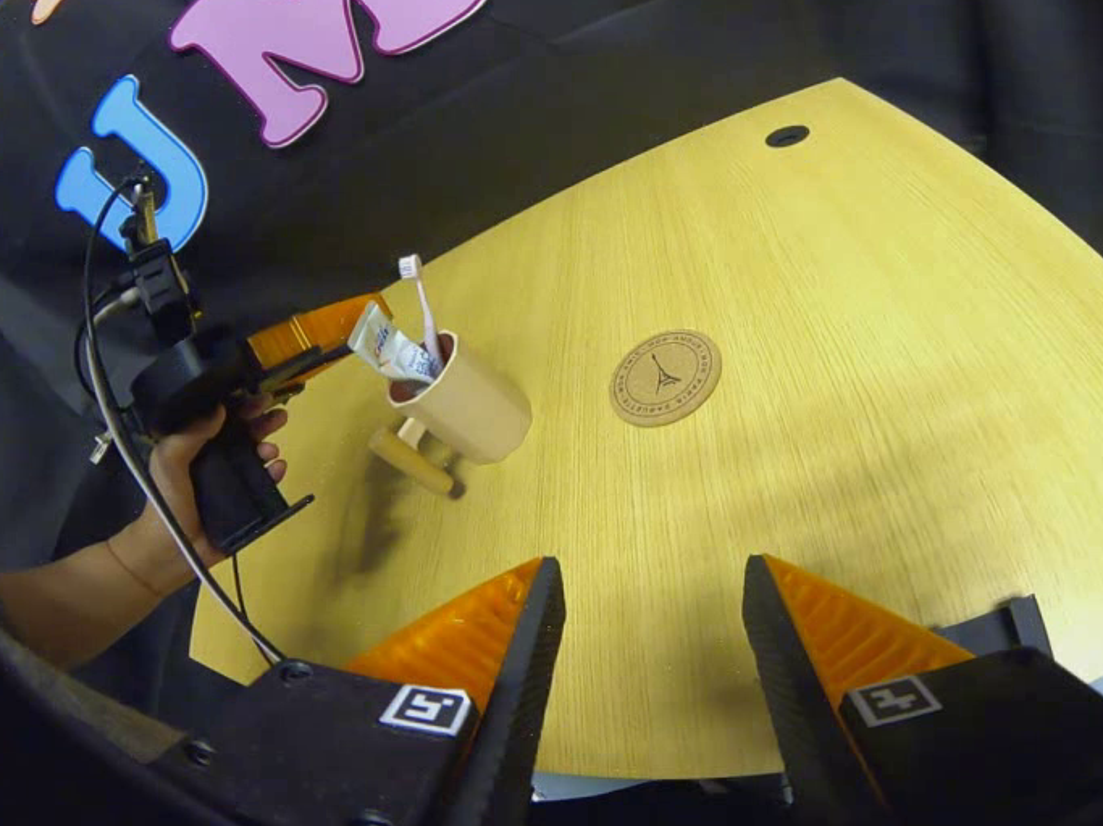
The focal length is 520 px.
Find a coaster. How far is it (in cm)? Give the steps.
Position in the image: (662, 381)
Endpoints: (613, 404), (718, 351)
Size in pixels = sqrt((718 - 613)^2 + (404 - 351)^2) = 118 px
Real size: about 8.7 cm
Distance = focal length * real size / size in pixels = 520 * 8.7 / 118 = 38.3 cm
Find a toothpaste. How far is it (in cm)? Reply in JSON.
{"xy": [390, 354], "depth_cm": 32.3}
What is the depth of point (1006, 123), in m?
0.476
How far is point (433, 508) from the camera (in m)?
0.385
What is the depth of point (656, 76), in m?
0.590
